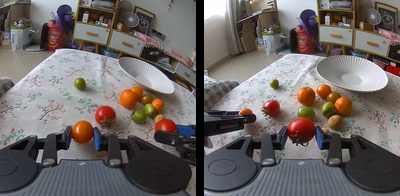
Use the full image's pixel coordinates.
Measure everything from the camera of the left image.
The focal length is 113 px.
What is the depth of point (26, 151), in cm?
6.8
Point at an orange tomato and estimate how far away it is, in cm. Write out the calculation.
Pixel: (82, 132)
Endpoints: (82, 120), (82, 144)
Size in pixels = 144 - 120 = 24 px
Physical size ≈ 3.1 cm
Depth = focal length * physical size / size in pixels = 113 * 3.1 / 24 = 14.6 cm
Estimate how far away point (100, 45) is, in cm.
116.0
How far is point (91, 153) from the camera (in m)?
0.155
